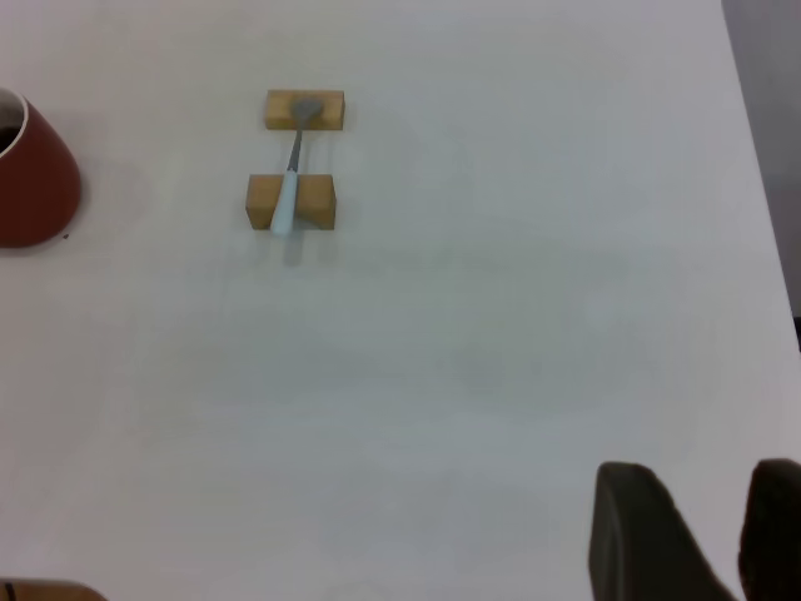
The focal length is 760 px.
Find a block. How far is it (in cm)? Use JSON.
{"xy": [329, 119], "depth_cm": 60.9}
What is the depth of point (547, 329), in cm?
52.4
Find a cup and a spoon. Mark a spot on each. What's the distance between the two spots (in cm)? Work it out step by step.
Cup: pixel (40, 178), depth ≈ 53.1 cm
Spoon: pixel (307, 107), depth ≈ 61.2 cm
Offset across the image ≈ 18.9 cm
Depth offset = 61.2 - 53.1 = 8.1 cm
Total distance = sqrt(offset across the image^2 + depth offset^2) = sqrt(18.9^2 + 8.1^2) = 20.6 cm
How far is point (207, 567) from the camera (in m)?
0.450
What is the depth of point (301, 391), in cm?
50.4
